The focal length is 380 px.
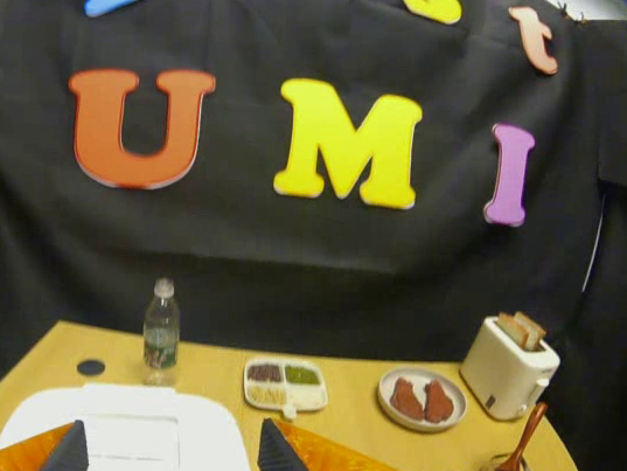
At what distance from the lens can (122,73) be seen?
644mm

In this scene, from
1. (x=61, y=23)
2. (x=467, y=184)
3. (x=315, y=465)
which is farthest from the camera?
(x=467, y=184)

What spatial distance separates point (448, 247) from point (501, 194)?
22.1 cm

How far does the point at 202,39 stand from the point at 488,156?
73.6 cm

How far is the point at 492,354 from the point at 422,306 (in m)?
0.279

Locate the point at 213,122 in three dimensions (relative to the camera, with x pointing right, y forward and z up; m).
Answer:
(-0.193, 0.724, 0.270)

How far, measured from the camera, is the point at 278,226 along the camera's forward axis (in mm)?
809

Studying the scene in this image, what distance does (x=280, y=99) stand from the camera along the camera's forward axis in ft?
2.467

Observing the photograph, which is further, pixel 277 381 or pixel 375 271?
pixel 375 271

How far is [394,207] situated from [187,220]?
1.554 feet

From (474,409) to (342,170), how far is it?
0.637 m

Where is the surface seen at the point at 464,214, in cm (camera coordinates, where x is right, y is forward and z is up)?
(38.4, 88.4, 6.5)

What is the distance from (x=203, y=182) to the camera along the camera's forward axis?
2.456ft

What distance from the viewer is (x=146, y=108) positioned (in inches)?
26.72

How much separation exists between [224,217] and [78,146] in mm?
365

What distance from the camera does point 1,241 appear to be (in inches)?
24.75

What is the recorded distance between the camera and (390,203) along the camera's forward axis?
0.860m

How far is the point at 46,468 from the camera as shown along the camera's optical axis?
70 mm

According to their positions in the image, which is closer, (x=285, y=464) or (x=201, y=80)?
(x=285, y=464)

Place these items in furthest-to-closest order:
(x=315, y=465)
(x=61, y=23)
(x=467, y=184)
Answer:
(x=467, y=184) → (x=61, y=23) → (x=315, y=465)

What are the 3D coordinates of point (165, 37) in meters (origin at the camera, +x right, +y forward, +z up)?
(-0.271, 0.653, 0.492)

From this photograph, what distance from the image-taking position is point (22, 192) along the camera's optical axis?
62.0 cm
